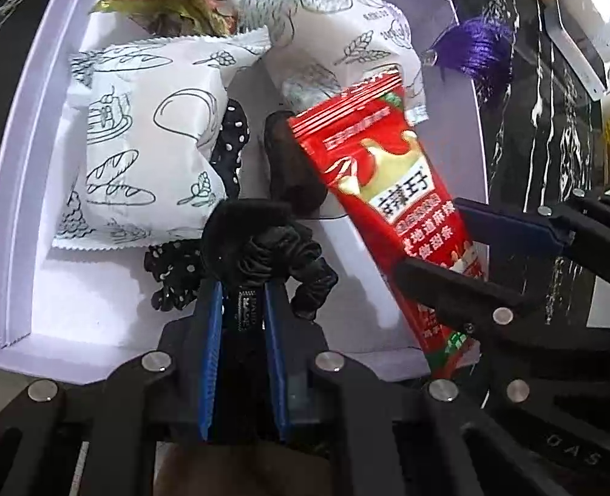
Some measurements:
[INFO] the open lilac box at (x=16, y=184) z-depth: 11.3 cm
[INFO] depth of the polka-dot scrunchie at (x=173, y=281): 14.8 cm
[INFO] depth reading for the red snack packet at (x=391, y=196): 13.3 cm
